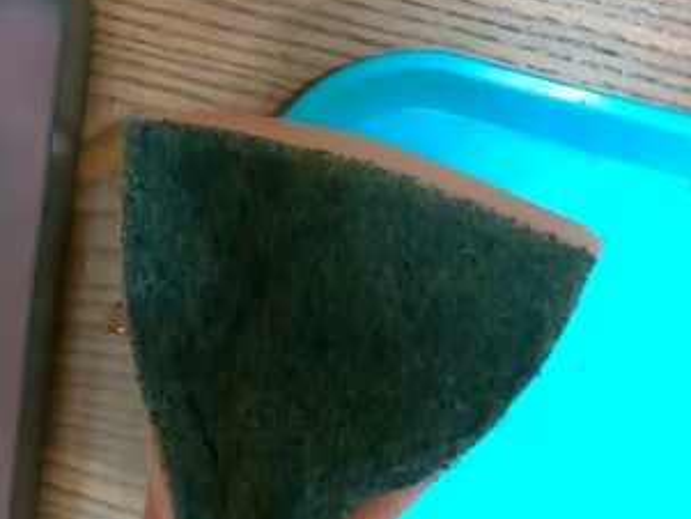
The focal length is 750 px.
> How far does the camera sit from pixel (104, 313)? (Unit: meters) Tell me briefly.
Pixel (104, 313) sits 0.237 meters from the camera.
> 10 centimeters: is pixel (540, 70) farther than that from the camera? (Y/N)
Y
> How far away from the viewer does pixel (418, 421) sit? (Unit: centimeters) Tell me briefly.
The camera sees pixel (418, 421) at a depth of 9.4 centimeters.
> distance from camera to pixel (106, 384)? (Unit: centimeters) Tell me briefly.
The camera sees pixel (106, 384) at a depth of 24.2 centimeters.
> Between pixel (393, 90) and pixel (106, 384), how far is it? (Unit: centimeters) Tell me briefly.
The real-world distance between pixel (106, 384) and pixel (393, 90) is approximately 13.2 centimeters.
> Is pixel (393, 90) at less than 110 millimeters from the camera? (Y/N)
N
